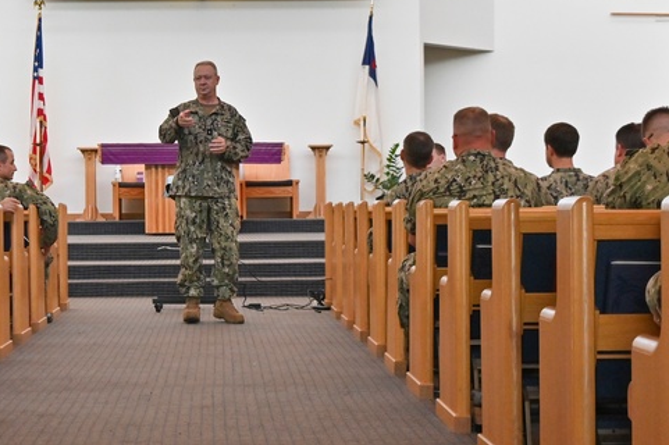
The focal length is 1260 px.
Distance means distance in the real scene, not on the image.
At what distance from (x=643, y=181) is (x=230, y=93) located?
915 centimetres

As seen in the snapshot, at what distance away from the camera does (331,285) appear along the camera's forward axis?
27.7 feet

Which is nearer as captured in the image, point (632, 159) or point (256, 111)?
point (632, 159)

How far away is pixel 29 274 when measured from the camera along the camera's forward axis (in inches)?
272

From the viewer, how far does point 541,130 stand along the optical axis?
42.4ft

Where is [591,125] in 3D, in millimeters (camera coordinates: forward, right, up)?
(12905, 2563, 973)

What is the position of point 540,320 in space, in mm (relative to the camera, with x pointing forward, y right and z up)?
(3066, 487, -233)

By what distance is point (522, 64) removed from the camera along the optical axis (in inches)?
504

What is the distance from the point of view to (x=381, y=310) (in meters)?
5.93

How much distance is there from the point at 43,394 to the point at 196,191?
248cm

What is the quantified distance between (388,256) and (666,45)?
792 cm

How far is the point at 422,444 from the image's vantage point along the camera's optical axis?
3.91 meters

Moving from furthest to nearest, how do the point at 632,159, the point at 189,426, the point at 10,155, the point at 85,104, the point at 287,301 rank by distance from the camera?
the point at 85,104 → the point at 287,301 → the point at 10,155 → the point at 189,426 → the point at 632,159

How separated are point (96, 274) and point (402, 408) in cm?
554

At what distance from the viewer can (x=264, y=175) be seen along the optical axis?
38.7 feet

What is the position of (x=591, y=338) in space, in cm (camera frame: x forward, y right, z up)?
(279, 55, -25)

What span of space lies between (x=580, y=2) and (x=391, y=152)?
2673mm

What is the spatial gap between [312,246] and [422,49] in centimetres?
299

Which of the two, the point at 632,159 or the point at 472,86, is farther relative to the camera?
the point at 472,86

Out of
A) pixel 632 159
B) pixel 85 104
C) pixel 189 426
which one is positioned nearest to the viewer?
pixel 632 159

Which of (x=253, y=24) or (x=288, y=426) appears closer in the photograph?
(x=288, y=426)

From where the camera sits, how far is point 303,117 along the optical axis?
40.4ft

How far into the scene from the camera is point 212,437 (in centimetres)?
394
